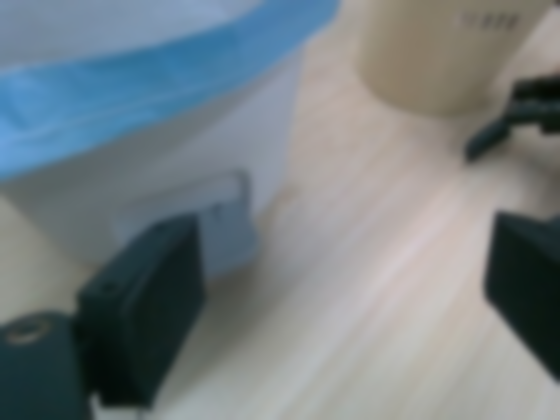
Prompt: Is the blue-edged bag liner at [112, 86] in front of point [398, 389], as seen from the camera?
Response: yes

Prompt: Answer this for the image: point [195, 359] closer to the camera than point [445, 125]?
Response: yes

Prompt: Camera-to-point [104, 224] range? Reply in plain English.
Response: Looks like 19.7cm.

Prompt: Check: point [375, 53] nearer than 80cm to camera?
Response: yes

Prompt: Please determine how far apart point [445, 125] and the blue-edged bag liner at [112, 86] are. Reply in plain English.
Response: ~30.7cm

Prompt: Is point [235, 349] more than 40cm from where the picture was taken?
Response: no

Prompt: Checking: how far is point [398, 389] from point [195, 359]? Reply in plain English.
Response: The distance is about 11.8cm.

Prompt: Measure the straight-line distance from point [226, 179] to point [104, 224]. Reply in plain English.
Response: Somewhere around 6.5cm.

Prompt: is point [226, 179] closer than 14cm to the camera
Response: no

